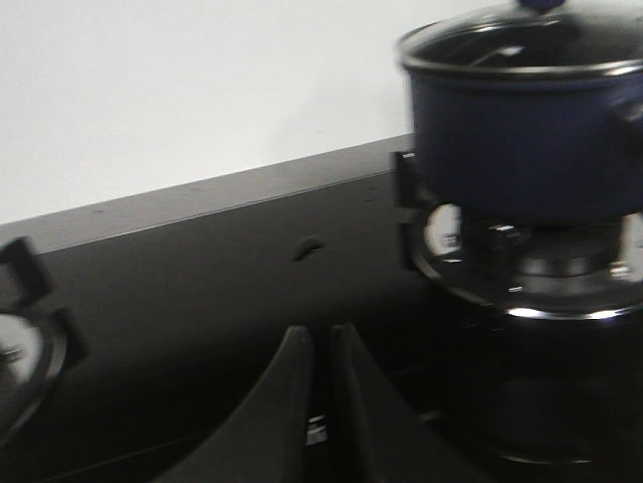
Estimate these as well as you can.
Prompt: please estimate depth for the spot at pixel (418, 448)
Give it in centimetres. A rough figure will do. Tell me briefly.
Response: About 7 centimeters.

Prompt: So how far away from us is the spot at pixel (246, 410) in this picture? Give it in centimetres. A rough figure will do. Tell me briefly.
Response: 8 centimeters.

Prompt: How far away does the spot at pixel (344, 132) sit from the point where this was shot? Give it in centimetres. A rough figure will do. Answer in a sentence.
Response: The camera is 57 centimeters from the spot at pixel (344, 132).

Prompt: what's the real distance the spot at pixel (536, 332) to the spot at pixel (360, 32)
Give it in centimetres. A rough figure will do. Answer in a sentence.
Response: My estimate is 37 centimeters.

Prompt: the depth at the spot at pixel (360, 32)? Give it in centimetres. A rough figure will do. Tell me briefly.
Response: Roughly 53 centimeters.

